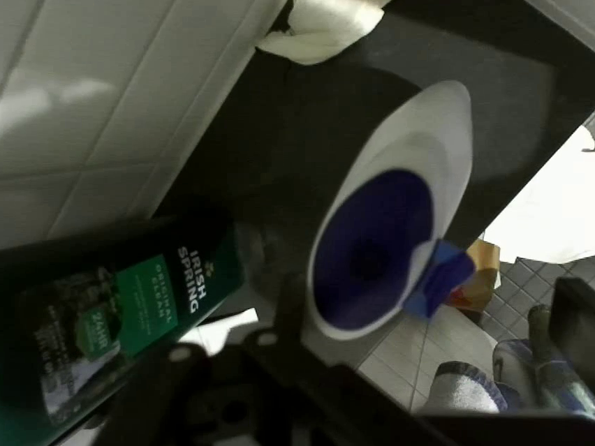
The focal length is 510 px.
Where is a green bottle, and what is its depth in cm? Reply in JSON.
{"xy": [59, 343], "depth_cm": 22.2}
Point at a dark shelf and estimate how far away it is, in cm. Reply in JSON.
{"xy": [514, 112], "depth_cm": 33.0}
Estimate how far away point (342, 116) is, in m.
0.360
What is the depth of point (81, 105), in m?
0.261
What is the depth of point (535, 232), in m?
1.226
